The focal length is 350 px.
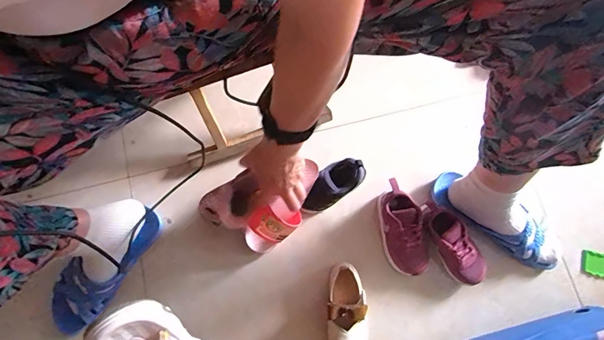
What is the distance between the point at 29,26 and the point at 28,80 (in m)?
0.086

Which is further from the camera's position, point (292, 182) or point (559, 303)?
point (559, 303)

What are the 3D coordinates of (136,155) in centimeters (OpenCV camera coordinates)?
(-35.3, -3.2, 75.5)

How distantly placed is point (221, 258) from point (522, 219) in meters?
0.578

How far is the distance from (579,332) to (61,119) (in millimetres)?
743

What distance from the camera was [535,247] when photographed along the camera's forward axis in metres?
0.655

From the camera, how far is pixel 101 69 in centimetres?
31.2

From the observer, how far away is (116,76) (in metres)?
0.320

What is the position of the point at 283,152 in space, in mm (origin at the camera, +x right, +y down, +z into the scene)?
(-27, -25, 516)

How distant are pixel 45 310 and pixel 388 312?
649mm

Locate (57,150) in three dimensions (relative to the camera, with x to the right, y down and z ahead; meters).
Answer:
(-0.235, -0.019, 0.341)

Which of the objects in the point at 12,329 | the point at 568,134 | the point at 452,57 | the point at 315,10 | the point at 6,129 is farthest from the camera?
the point at 12,329

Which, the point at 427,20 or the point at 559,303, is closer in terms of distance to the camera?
the point at 427,20

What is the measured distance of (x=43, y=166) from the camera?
14.32 inches

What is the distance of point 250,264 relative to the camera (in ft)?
2.363

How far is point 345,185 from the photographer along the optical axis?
667mm

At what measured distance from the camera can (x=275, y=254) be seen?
72.1 centimetres

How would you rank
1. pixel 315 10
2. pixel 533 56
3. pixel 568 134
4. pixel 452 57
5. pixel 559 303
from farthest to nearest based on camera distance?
1. pixel 559 303
2. pixel 568 134
3. pixel 452 57
4. pixel 533 56
5. pixel 315 10

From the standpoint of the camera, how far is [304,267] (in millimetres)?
706

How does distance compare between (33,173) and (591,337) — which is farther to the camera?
(591,337)

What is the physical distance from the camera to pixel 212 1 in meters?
0.300

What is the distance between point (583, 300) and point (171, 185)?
839 mm

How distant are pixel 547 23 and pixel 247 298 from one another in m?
0.635
